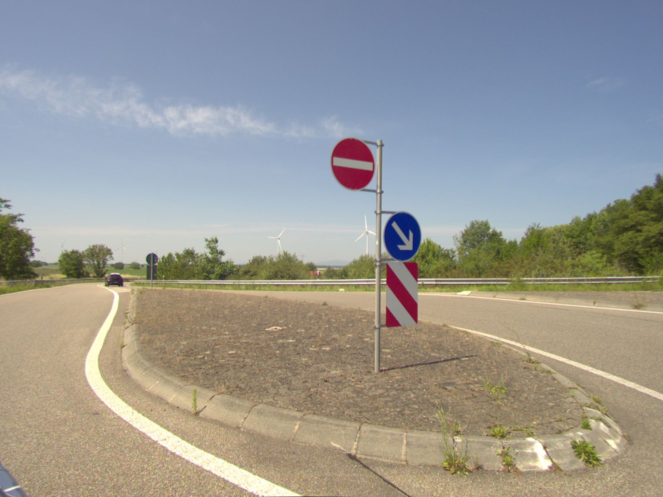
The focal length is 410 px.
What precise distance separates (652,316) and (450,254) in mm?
57680

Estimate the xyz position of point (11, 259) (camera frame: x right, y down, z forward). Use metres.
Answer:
(-39.57, 1.26, 48.77)

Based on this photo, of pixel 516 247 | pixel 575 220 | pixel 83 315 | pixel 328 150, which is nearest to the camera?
pixel 328 150

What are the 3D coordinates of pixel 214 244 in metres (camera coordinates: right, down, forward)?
(-12.71, -0.46, 44.17)

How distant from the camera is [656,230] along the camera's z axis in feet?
94.1

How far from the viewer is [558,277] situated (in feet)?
77.4

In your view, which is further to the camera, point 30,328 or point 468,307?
point 468,307

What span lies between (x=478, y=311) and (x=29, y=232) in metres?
55.8

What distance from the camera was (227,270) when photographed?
4298 centimetres

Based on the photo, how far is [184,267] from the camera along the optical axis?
5742 cm

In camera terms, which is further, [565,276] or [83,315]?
[565,276]

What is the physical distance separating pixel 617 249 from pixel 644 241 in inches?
178

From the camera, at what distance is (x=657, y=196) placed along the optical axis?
30481mm

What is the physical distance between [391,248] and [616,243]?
109 feet

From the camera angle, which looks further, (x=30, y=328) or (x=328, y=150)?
(x=30, y=328)

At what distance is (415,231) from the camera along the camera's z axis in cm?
511

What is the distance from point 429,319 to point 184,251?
53335 millimetres

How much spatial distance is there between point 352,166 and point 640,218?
34.0m

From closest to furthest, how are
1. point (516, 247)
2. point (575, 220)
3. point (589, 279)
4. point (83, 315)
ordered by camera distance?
point (83, 315)
point (589, 279)
point (516, 247)
point (575, 220)

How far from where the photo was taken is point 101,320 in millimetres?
9926

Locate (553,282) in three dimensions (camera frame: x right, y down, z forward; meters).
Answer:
(10.89, 1.61, 21.11)

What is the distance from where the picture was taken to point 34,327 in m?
8.90

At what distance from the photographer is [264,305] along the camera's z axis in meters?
11.1
